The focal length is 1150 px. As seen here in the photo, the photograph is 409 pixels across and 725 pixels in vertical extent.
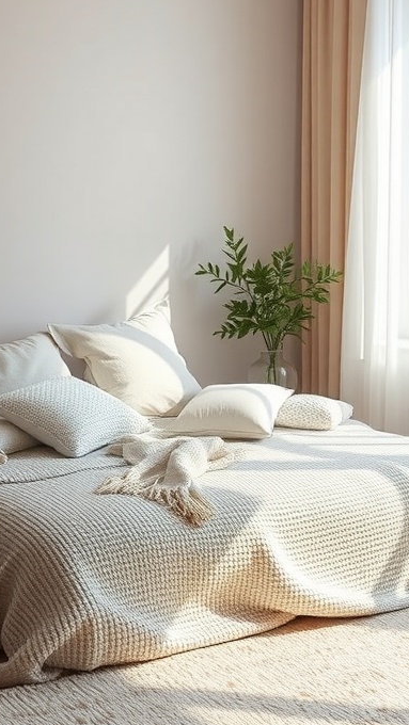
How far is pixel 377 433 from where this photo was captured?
405 cm

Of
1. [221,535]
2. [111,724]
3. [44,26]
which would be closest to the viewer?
[111,724]

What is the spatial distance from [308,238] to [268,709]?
2.78 metres

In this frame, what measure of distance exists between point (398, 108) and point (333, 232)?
61 cm

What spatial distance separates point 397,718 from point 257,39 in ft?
10.6

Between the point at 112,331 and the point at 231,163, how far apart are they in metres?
1.05

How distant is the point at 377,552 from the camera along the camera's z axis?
10.9 ft

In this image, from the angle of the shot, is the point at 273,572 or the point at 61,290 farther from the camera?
the point at 61,290

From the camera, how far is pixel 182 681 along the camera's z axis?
2824 mm

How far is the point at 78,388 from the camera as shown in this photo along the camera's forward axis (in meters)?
3.81

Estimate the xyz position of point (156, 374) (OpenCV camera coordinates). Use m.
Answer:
(-0.18, 0.05, 4.27)

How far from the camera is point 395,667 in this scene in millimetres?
2905

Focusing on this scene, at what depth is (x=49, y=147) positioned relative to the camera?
443 cm

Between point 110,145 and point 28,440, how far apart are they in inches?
55.3

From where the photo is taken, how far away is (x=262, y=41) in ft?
16.3

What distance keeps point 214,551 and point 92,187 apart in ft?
6.50

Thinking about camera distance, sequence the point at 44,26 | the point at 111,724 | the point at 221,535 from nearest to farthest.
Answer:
1. the point at 111,724
2. the point at 221,535
3. the point at 44,26

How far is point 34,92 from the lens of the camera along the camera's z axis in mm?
4372

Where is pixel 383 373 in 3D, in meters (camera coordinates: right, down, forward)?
(0.74, 0.05, 4.74)

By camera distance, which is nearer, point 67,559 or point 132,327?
point 67,559

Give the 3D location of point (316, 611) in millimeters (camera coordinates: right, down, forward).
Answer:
(311, 692, 3183)

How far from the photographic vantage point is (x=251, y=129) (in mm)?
4988

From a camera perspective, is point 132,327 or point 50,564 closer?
point 50,564
